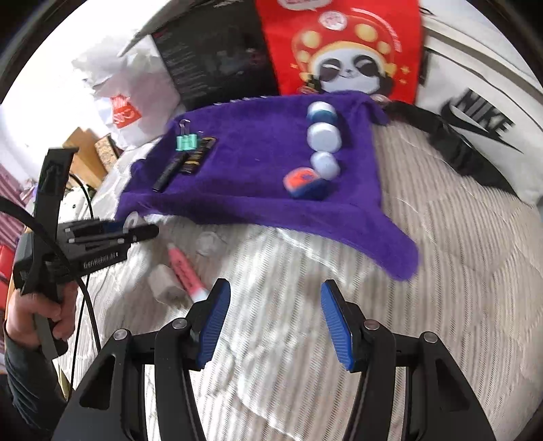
Looking at this photo, what's the depth of the small whitish block at (x=165, y=281)? (Unit: metres) Reply in plain English.
Roughly 0.173 m.
Does the gap between the lens and point (x=153, y=259) exceed 0.4 m?
no
Quick one: point (x=136, y=117) nearer the lens than point (x=317, y=381)?
no
